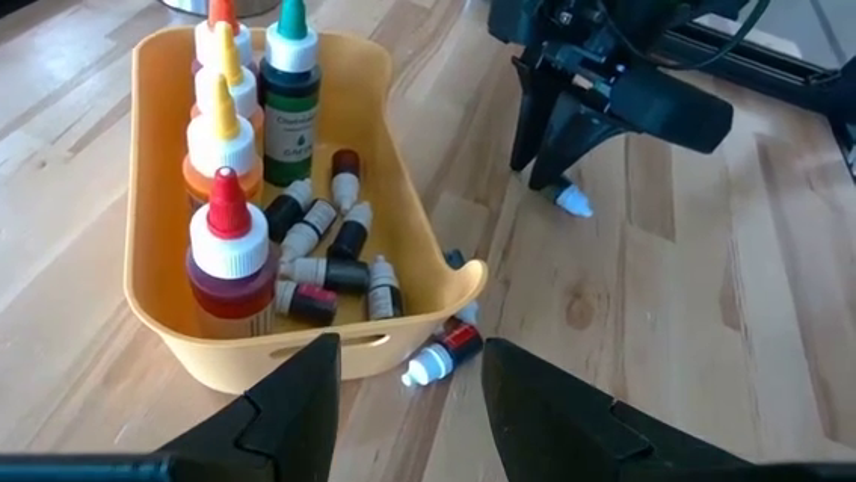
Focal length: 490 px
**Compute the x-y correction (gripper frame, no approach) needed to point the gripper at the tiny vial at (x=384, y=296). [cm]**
Go 0.6cm left and 4.4cm down.

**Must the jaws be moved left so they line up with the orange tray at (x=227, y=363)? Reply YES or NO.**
YES

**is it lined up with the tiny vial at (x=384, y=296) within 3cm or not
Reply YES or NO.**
NO

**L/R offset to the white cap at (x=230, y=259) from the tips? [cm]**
6.2cm left or so.

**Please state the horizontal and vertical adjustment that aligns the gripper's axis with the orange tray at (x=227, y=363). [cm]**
You'd move 6.6cm left and 3.8cm down.

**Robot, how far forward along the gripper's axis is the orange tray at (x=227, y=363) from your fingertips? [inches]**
Roughly 2.6in ahead of the tips.

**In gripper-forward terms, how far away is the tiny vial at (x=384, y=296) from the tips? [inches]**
Looks like 5.7in.

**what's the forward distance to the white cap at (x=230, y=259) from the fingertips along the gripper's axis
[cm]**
Still 6.8cm.

